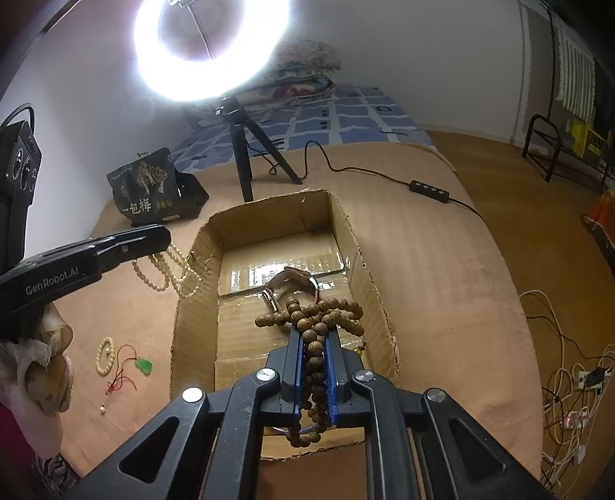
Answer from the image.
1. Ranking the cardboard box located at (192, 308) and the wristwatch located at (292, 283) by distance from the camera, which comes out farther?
the wristwatch
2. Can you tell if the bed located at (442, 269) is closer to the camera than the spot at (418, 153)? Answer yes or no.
yes
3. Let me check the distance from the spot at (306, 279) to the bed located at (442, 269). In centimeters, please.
16.6 centimeters
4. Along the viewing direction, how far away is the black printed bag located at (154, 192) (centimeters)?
38.2 centimeters
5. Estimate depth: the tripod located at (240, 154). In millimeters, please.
332 millimeters
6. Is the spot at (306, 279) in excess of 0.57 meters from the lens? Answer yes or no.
no
